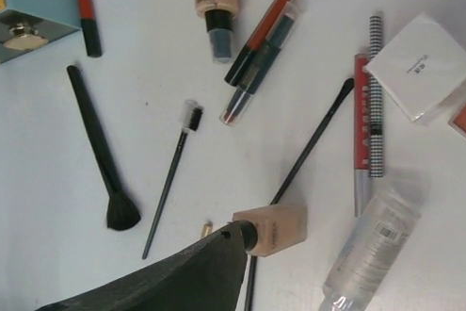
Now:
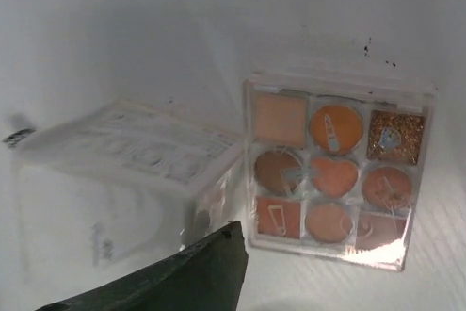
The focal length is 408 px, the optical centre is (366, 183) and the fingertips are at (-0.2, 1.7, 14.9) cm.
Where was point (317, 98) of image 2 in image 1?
out of view
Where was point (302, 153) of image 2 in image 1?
out of view
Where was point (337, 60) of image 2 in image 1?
out of view
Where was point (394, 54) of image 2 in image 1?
out of view
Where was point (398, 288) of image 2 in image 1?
out of view
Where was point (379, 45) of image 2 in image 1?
out of view
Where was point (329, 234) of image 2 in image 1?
out of view
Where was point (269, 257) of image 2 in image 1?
[452, 136]
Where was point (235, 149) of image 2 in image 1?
out of view
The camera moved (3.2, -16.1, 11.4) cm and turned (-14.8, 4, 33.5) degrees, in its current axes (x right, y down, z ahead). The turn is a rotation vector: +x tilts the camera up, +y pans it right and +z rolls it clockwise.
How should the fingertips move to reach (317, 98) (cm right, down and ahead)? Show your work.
In image 1: out of view, so can't triangulate
Estimated depth: about 14.3 cm
Right of the camera = (x - centre x) * depth / focal length = (317 - 366) * 14.3 / 408 = -1.7 cm
Down from the camera = (y - centre y) * depth / focal length = (98 - 183) * 14.3 / 408 = -3.0 cm
From the fingertips = (right, down, depth) - fingertips = (-1.7, -3.0, 14.3) - (-0.2, 1.7, 14.9) = (-1.5, -4.7, -0.6) cm
Is that point where the fingertips would close? no
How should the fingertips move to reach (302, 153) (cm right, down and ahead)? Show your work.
In image 1: out of view, so can't triangulate
Estimated depth: about 15.1 cm
Right of the camera = (x - centre x) * depth / focal length = (302 - 366) * 15.1 / 408 = -2.4 cm
Down from the camera = (y - centre y) * depth / focal length = (153 - 183) * 15.1 / 408 = -1.1 cm
From the fingertips = (right, down, depth) - fingertips = (-2.4, -1.1, 15.1) - (-0.2, 1.7, 14.9) = (-2.2, -2.8, 0.2) cm
Is that point where the fingertips would close? no
